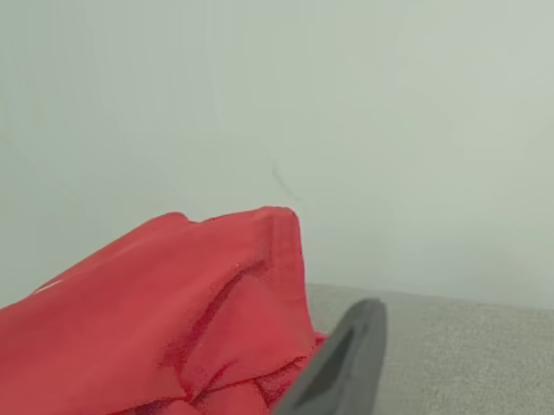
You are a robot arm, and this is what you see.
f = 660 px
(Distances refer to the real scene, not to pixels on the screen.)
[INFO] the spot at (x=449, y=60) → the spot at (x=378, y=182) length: 13 centimetres.
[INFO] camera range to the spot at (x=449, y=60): 53 centimetres.
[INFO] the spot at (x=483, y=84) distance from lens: 52 centimetres.
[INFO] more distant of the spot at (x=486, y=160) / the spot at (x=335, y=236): The spot at (x=335, y=236).
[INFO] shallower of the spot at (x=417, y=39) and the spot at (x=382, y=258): The spot at (x=417, y=39).
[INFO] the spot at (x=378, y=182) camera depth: 59 centimetres.
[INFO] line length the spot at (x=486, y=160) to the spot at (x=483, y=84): 7 centimetres.
